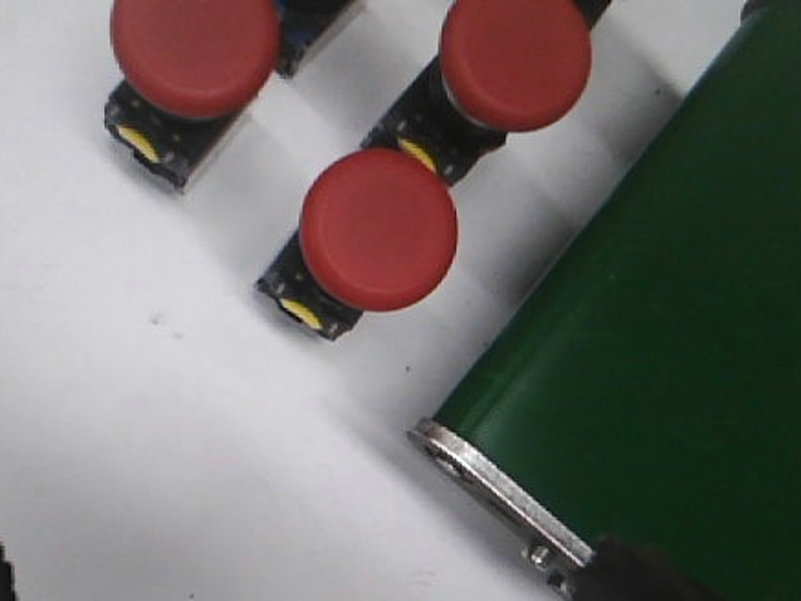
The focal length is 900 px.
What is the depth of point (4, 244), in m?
0.27
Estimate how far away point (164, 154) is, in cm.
23.8
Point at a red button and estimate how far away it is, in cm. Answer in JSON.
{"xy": [198, 55], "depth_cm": 20.4}
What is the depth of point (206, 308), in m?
0.28
